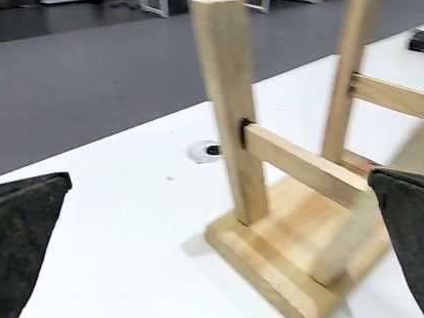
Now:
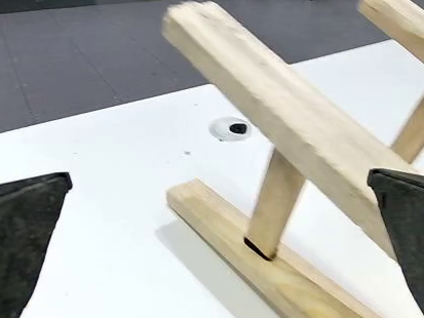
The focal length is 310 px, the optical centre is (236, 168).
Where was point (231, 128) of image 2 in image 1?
[207, 150]
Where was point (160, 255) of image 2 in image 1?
[157, 276]
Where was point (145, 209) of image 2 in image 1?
[136, 236]
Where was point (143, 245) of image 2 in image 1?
[139, 269]
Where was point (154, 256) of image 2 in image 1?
[151, 278]
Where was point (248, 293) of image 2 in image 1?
[240, 298]
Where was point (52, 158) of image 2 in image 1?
hidden
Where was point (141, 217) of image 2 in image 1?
[134, 244]
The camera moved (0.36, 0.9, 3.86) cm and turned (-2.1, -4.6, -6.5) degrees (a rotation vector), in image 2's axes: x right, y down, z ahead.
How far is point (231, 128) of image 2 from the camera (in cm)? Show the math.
Same point in image 1: (207, 150)
Lens distortion: small
Corrected for the turn = (207, 150) rotated by (2.1, 4.6, 6.5) degrees = (235, 137)
Parallax in y = 137 - 128 = 9 px, too small to triangulate
Depth ≈ 44.1 cm
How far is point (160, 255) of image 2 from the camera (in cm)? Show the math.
Same point in image 1: (157, 276)
Lens distortion: small
Corrected for the turn = (157, 276) rotated by (2.1, 4.6, 6.5) degrees = (173, 254)
Parallax in x = 173 - 160 = 13 px
Pixels from centre = 173 - 236 = -63 px
Depth = (focal length * move right - pixels from centre * move ahead) / parallax = (310 * 0.36 - (-63) * 3.86) / 13 = (111.6 - (-243.18)) / 13 = 354.78 / 13 = 27.3 cm
